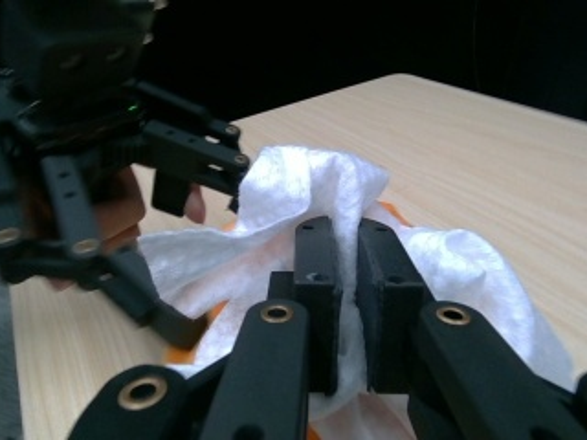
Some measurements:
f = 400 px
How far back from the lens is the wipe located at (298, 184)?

10.7 centimeters, roughly.

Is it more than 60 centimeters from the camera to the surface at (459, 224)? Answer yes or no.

No

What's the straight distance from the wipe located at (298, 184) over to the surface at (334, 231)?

That's roughly 1.6 centimeters.

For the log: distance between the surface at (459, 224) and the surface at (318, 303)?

Close to 28.6 centimeters.

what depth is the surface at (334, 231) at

Maybe 10.5 centimeters.

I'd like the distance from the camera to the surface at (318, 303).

About 7.3 centimeters.

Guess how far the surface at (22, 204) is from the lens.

Around 13.6 centimeters.

